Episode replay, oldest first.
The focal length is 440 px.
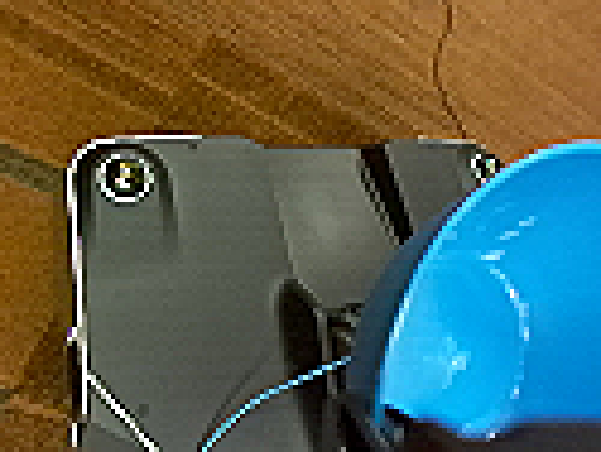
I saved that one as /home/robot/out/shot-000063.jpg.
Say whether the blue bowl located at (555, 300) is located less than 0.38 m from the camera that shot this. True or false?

True

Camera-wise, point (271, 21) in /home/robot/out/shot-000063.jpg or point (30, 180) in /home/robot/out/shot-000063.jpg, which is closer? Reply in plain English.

Looks like point (30, 180) in /home/robot/out/shot-000063.jpg.

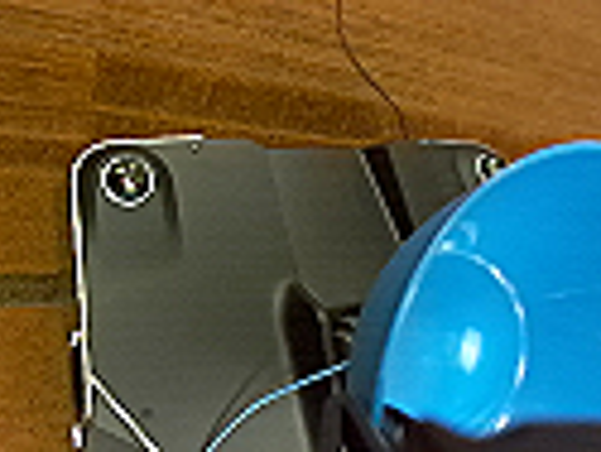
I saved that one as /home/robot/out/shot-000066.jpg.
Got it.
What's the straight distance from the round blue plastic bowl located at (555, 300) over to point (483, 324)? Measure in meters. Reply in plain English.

Somewhere around 0.040 m.

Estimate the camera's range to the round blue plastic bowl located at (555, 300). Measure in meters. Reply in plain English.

Maybe 0.206 m.

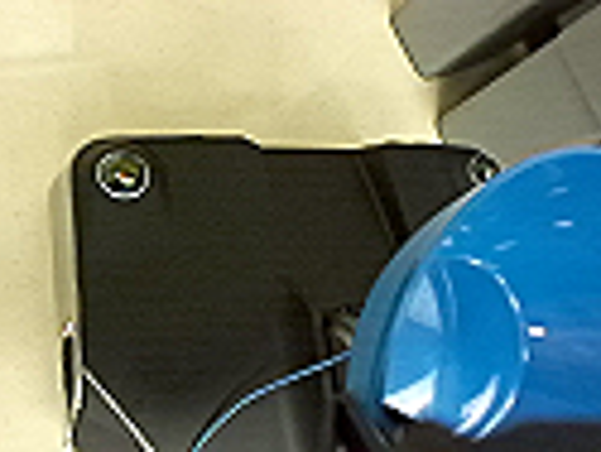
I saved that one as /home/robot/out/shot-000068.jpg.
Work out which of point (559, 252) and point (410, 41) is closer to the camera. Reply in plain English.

Point (559, 252), I think.

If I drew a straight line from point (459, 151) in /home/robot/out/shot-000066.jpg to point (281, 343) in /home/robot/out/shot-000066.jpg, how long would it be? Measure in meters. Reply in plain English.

Around 0.441 m.

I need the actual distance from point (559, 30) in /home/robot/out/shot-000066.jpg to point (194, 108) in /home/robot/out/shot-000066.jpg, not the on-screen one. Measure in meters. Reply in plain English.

Roughly 1.247 m in a straight line.

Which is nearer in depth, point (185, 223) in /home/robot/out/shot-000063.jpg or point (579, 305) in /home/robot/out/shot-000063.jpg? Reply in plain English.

Point (579, 305) in /home/robot/out/shot-000063.jpg is nearer the lens.

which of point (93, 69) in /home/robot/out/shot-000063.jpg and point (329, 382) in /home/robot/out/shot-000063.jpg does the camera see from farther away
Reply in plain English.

Point (93, 69) in /home/robot/out/shot-000063.jpg, I'd say.

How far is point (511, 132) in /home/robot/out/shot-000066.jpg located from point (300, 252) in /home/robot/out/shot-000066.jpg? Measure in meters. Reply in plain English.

It comes to 0.973 m.

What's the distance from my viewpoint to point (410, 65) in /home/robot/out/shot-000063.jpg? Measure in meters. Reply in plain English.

Looks like 1.143 m.

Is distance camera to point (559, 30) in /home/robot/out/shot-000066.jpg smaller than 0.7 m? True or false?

False

